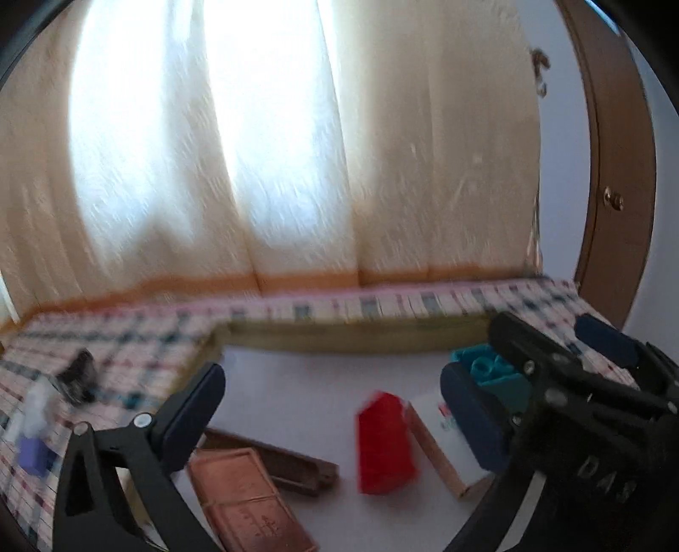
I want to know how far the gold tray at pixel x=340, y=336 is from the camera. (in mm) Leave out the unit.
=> 228
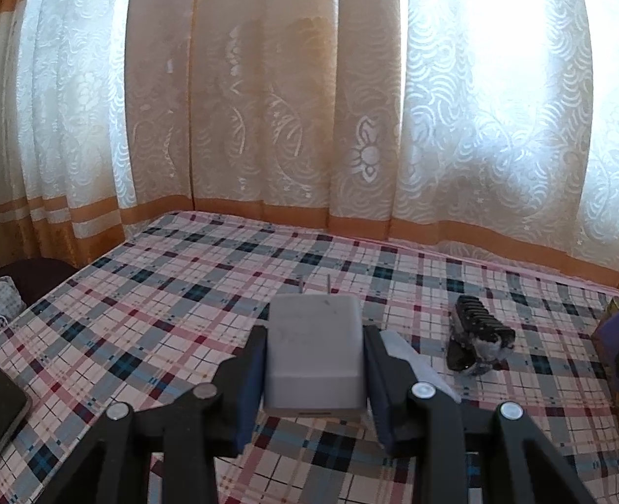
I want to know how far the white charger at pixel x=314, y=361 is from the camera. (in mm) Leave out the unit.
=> 102
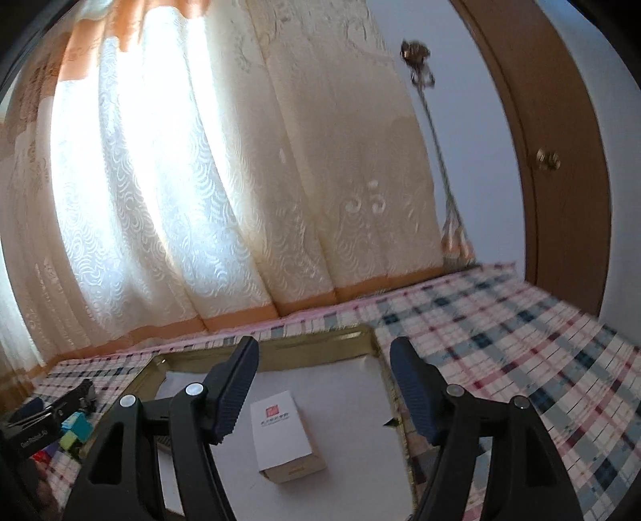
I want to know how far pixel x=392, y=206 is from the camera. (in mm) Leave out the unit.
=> 370
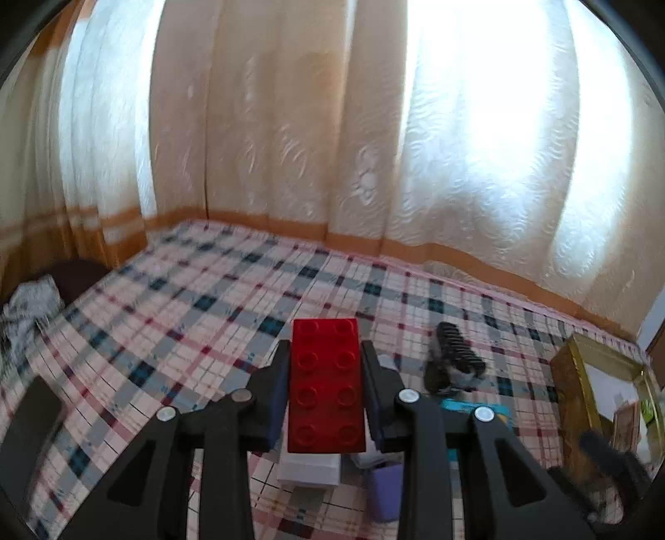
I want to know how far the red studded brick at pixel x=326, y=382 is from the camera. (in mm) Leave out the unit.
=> 99
